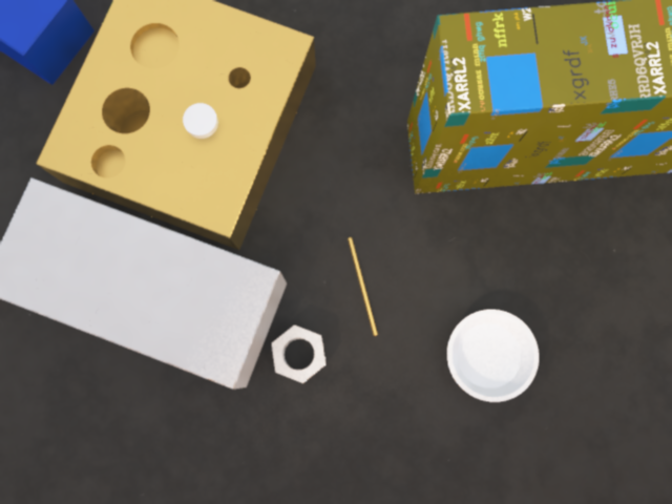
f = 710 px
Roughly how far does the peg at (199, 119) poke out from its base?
0.6 cm
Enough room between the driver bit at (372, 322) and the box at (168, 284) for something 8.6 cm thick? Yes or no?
No
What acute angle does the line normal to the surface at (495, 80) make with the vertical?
0 degrees
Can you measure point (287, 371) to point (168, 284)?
9.5 cm
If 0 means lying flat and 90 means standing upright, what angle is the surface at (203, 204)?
0 degrees
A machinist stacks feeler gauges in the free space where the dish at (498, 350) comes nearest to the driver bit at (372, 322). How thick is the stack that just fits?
4.6 cm
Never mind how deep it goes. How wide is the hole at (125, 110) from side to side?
3.1 cm
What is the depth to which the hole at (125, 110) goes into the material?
4.0 cm
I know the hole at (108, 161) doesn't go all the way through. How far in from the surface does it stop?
1.0 cm
